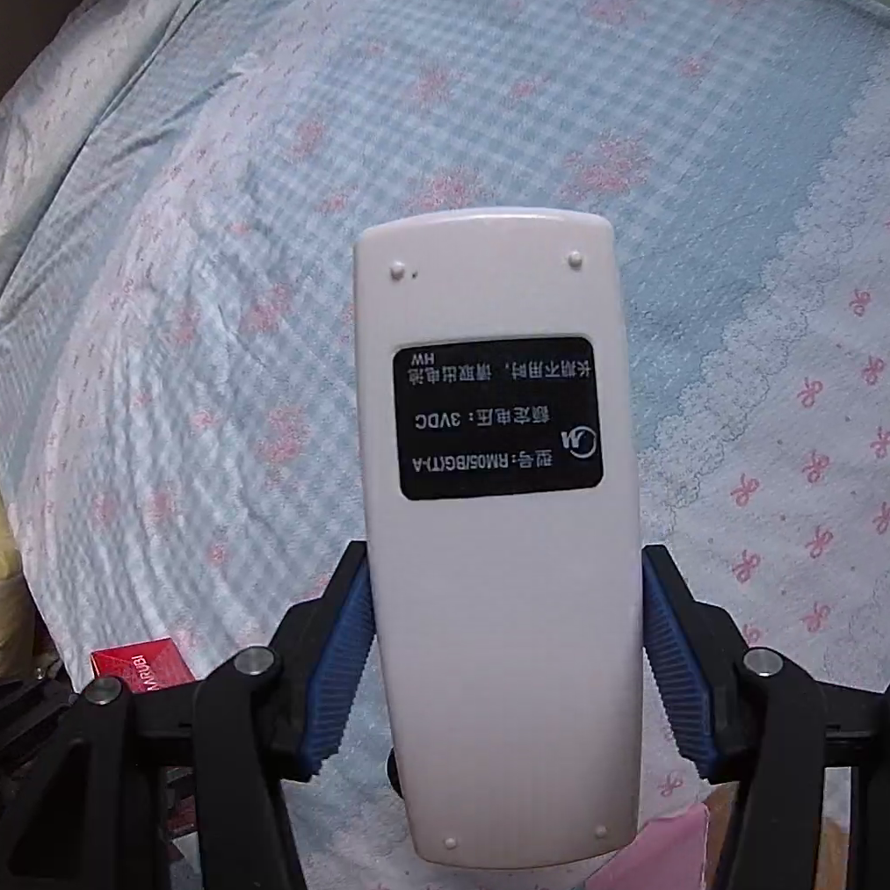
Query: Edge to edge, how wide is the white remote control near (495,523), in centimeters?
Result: My estimate is 5.2 cm.
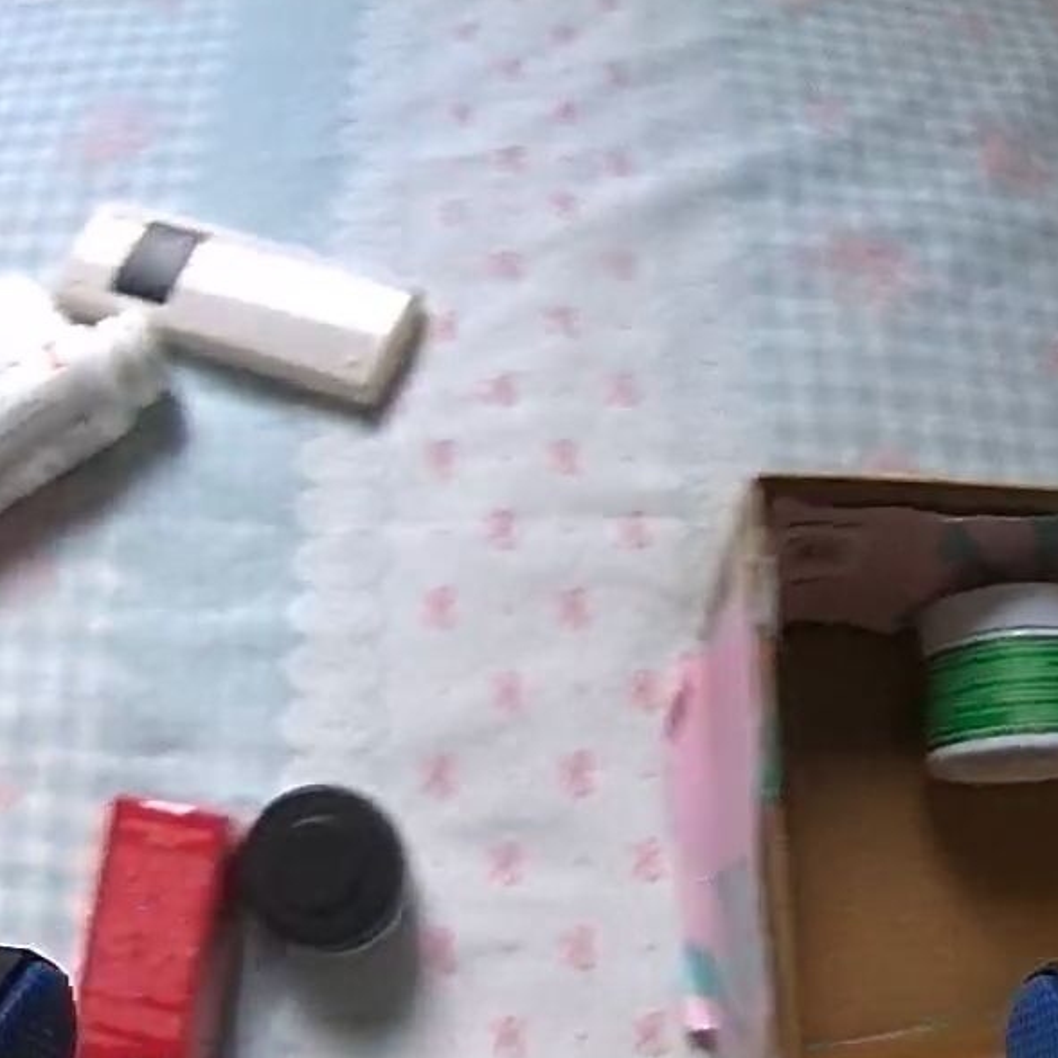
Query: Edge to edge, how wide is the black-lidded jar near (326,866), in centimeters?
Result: My estimate is 5.6 cm.
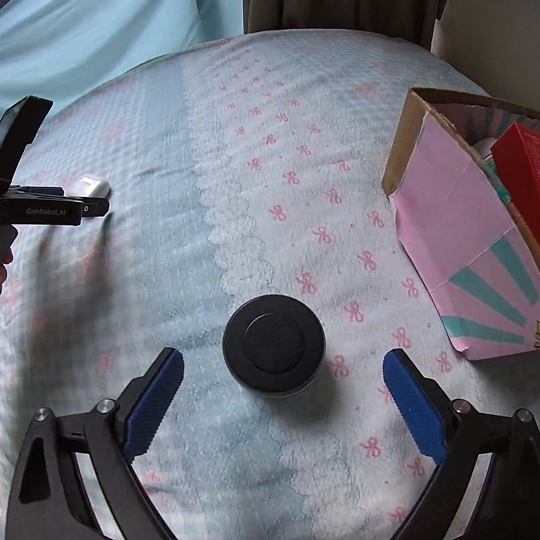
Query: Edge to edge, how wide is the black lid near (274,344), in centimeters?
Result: My estimate is 5.4 cm.
